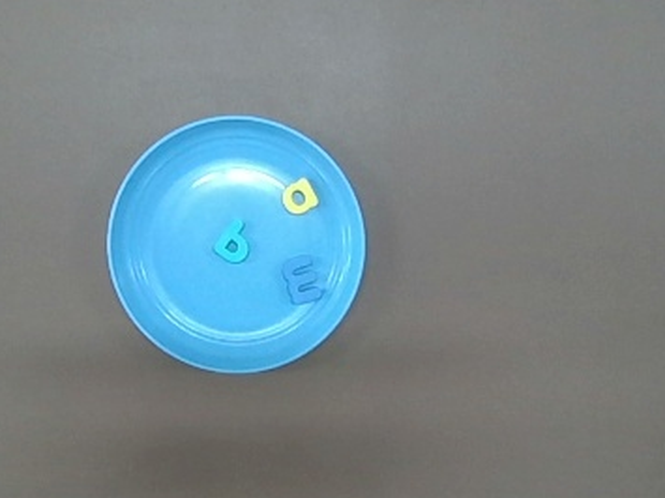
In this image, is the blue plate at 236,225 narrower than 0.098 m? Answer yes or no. No.
